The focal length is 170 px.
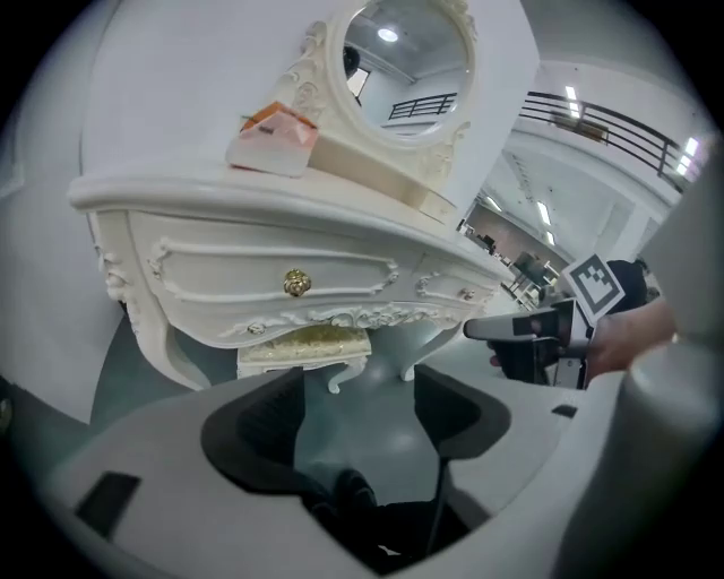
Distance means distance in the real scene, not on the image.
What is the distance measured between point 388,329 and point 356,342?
0.784 m

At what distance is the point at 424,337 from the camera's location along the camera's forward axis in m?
1.272

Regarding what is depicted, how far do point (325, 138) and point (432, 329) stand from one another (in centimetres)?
146.3

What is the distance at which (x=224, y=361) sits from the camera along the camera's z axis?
61.9 centimetres

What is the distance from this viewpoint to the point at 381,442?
0.612 metres

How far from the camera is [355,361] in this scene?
1.570ft

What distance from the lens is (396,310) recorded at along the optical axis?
0.354m

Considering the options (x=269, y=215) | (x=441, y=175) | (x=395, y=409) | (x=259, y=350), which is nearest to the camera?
(x=269, y=215)

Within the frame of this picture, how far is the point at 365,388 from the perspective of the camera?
2.659ft

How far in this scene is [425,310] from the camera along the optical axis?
404 millimetres

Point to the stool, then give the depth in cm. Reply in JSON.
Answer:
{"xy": [303, 344], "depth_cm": 40.0}

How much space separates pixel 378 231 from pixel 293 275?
0.120 metres

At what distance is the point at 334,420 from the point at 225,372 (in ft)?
1.720

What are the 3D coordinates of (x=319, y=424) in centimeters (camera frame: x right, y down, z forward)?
(-18.0, 58.7, 60.2)

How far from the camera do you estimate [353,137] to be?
41.6cm

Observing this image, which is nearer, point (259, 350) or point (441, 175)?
point (259, 350)

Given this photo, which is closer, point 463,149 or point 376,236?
point 376,236

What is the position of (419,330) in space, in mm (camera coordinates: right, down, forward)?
(464, 351, 1317)

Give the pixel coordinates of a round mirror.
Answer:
(401, 63)
